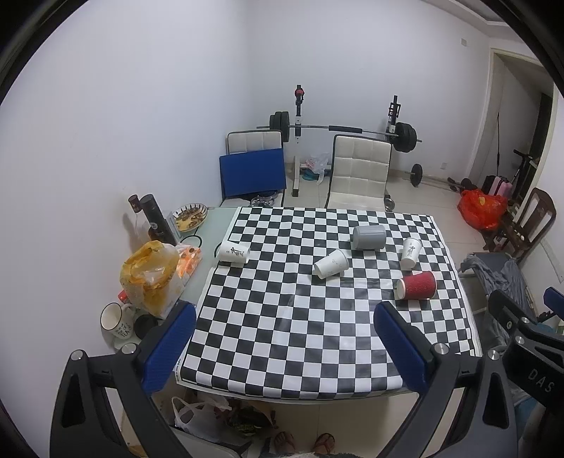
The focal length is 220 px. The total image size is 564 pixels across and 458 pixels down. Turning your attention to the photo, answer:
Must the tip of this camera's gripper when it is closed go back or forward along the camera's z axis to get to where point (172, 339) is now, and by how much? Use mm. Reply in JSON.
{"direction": "back", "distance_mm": 45}

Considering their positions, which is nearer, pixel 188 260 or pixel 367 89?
pixel 188 260

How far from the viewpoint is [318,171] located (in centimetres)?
230.4

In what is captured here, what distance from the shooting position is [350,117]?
200.9cm

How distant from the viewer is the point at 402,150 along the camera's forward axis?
6.057 feet

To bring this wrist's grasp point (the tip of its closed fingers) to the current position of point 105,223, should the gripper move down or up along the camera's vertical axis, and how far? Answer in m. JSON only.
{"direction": "up", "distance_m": 0.077}

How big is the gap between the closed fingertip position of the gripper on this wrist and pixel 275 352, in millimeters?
420

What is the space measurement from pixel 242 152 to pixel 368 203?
90.2cm

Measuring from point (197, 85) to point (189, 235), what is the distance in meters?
0.804

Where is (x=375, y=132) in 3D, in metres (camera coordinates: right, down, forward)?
(0.955, -1.095, 1.916)

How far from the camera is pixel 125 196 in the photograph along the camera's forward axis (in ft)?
1.818

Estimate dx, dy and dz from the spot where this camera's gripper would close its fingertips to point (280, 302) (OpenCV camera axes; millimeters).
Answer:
(-8, 142, 443)

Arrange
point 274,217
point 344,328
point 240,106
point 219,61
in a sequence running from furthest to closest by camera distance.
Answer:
point 240,106
point 219,61
point 274,217
point 344,328

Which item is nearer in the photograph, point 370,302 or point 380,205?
point 370,302

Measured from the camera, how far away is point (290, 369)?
1.446 ft

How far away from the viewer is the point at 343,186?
1.402 m

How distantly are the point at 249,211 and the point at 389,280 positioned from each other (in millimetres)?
580

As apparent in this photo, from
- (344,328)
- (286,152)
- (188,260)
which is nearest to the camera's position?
(344,328)

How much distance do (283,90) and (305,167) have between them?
3.005ft

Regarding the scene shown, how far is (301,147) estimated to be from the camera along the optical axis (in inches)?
89.03

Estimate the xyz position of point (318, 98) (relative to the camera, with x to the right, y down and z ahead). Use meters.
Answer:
(0.358, -1.448, 1.893)

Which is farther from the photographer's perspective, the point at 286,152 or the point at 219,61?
the point at 286,152

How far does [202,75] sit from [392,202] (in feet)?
6.272

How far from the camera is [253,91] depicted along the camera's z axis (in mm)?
1876

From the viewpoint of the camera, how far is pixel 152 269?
1.353ft

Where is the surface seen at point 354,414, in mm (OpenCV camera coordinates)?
(365, 909, 788)

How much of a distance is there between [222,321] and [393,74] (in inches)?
100.65
